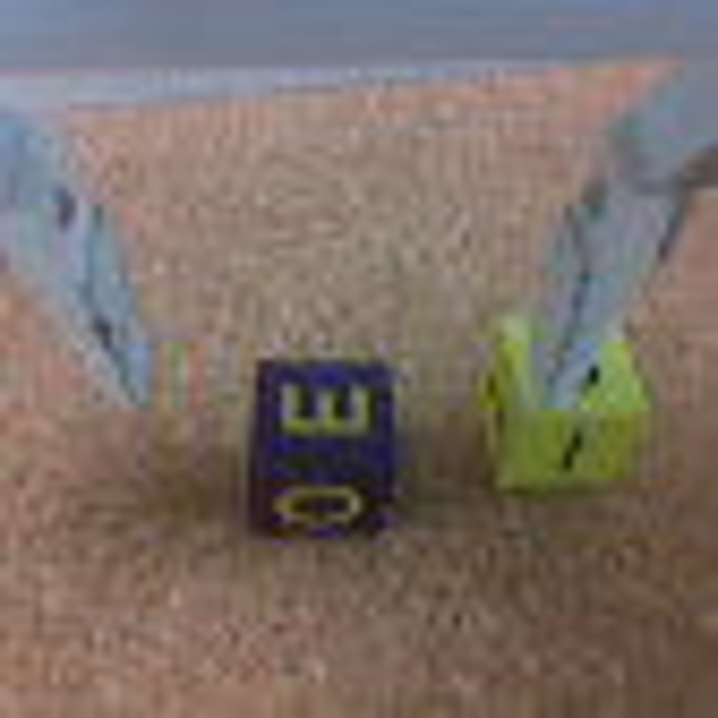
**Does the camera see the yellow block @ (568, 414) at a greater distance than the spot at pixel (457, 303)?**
No.

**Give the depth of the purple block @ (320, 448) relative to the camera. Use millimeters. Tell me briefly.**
The depth of the purple block @ (320, 448) is 214 millimeters.

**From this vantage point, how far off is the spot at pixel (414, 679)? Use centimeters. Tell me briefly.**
In this image, the depth of the spot at pixel (414, 679) is roughly 21.6 centimeters.

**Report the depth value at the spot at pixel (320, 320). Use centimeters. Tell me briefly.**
From the viewpoint of this photo, the spot at pixel (320, 320) is 28.6 centimeters away.

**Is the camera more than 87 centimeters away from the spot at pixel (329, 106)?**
No.

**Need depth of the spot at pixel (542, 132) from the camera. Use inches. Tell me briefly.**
The camera sees the spot at pixel (542, 132) at a depth of 14.2 inches.

